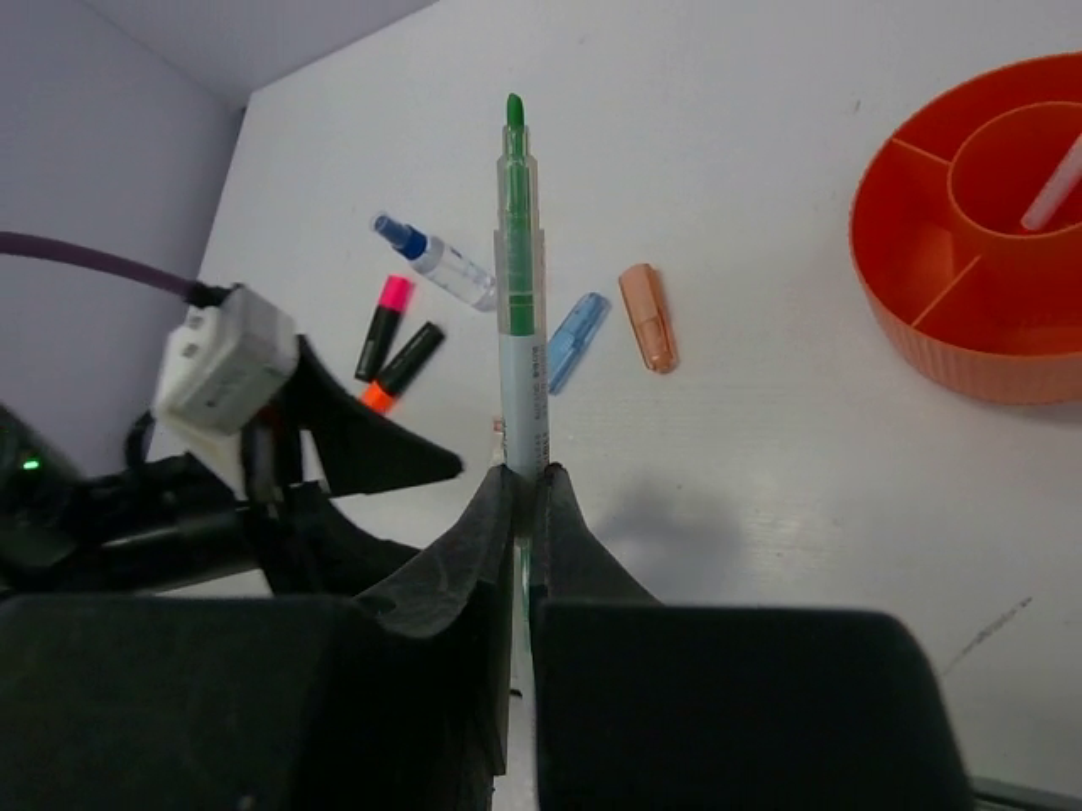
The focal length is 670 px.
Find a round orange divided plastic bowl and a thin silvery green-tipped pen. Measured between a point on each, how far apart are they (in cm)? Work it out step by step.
Round orange divided plastic bowl: at (922, 330), depth ≈ 30.2 cm
Thin silvery green-tipped pen: at (519, 288), depth ≈ 13.0 cm
Gap in the image plane ≈ 17.6 cm
Depth gap = 30.2 − 13.0 = 17.2 cm
Distance = √(gap in the image plane² + depth gap²) = √(17.6² + 17.2²) = 24.6 cm
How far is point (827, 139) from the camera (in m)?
0.449
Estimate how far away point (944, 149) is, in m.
0.331
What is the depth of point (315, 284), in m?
0.723
